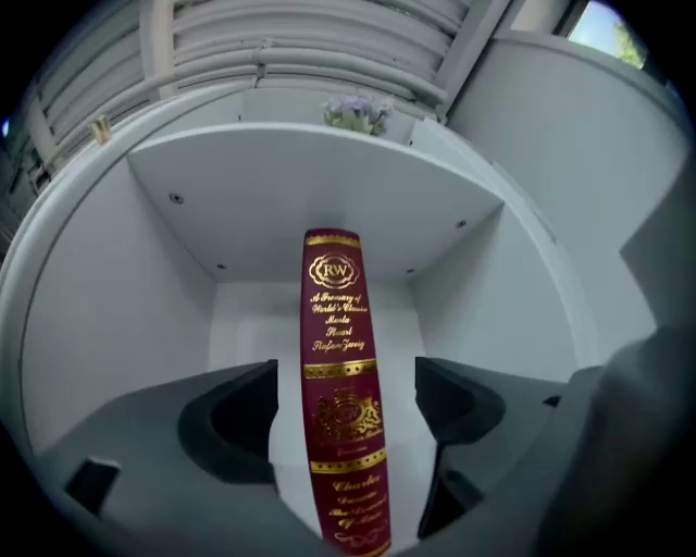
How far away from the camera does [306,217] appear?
0.490ft

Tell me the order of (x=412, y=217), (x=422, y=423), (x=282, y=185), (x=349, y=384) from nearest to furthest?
(x=349, y=384) → (x=282, y=185) → (x=412, y=217) → (x=422, y=423)

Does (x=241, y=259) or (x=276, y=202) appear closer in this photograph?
(x=276, y=202)

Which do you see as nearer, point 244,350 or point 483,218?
point 483,218

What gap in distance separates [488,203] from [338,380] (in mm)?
231

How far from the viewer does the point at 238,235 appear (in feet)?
0.511

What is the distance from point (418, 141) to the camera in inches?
11.35

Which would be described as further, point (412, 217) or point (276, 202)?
point (412, 217)

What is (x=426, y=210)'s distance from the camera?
0.155m

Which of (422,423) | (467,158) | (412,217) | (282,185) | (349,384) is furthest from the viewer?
(422,423)

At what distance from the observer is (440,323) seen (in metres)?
0.258

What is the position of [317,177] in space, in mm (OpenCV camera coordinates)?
(-24, -78, 114)

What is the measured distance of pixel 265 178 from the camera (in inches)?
4.22

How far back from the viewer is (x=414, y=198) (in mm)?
140

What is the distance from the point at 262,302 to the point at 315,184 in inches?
8.39

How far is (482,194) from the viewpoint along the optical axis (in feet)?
0.444

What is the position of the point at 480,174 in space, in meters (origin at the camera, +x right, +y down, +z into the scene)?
(0.186, -0.147, 0.172)

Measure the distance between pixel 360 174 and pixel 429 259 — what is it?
188mm

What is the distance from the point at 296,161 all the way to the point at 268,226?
0.076 m

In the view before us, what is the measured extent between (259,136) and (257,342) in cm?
25.5

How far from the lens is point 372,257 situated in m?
0.229

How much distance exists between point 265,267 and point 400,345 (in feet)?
0.855

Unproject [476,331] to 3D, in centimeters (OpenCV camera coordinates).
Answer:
(18.1, 7.4, 19.0)
